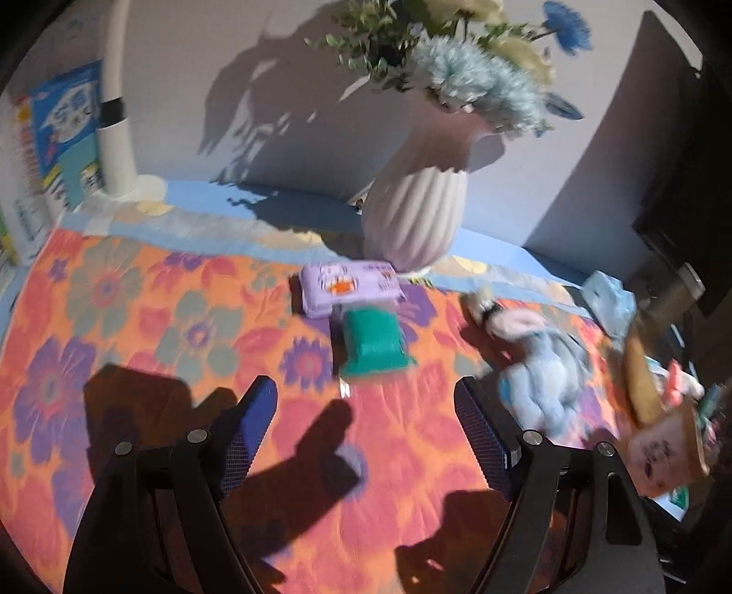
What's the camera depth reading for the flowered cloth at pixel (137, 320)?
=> 0.166 m
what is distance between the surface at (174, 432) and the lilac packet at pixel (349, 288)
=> 0.162 m
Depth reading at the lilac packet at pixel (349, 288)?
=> 0.214 m
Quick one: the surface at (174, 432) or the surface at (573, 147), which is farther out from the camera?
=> The surface at (573, 147)
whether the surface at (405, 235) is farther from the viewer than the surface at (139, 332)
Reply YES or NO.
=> YES
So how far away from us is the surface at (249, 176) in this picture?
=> 0.322 m
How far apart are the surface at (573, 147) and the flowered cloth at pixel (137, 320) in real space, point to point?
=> 0.533 m
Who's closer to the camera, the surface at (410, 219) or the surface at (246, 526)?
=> The surface at (246, 526)
